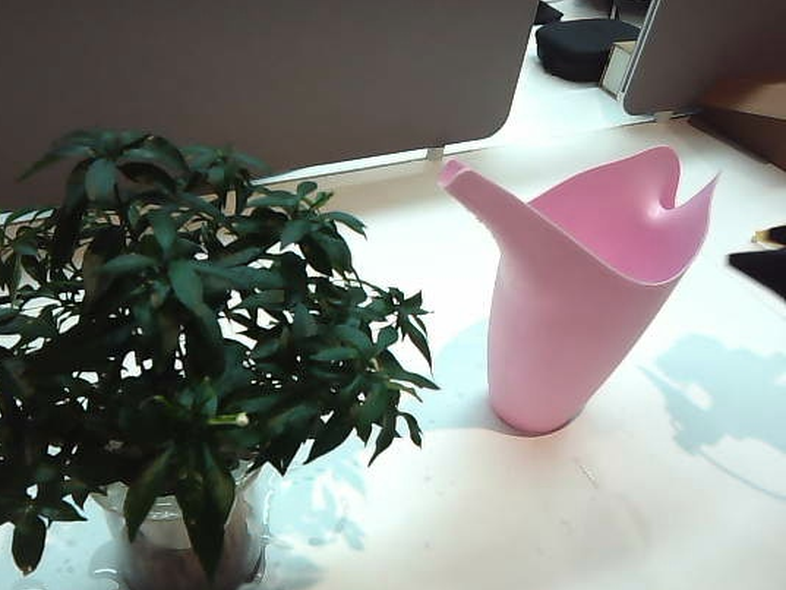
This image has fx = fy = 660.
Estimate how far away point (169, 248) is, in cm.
23.6
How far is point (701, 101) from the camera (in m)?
1.015
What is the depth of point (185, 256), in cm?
24.3
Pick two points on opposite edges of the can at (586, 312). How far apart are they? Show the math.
Actual span ~ 18.0 cm
Edges: (578, 172), (592, 396)
Span in the image = sqrt((592 - 578)**2 + (396 - 172)**2) = 224 px
